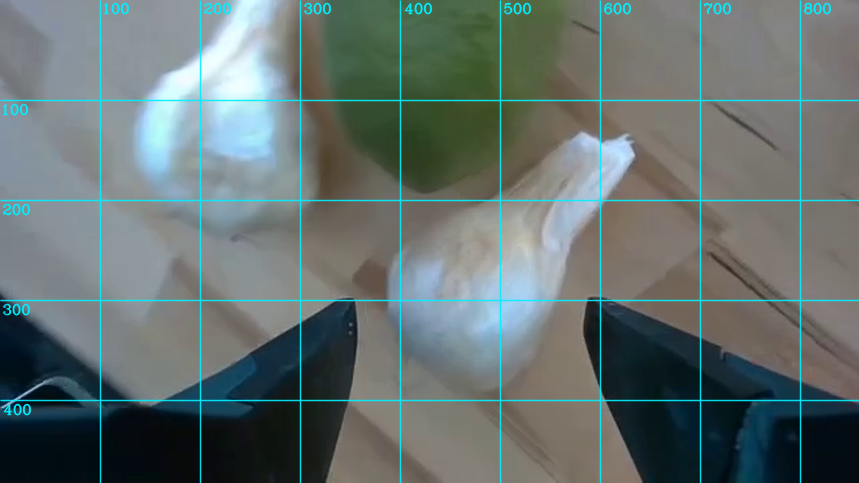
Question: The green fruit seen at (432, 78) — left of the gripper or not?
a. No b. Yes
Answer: b.

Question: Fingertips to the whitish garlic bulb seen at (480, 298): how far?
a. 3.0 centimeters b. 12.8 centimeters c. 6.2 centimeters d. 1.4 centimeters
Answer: d.

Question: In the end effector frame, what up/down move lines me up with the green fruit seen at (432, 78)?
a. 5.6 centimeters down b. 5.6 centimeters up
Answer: b.

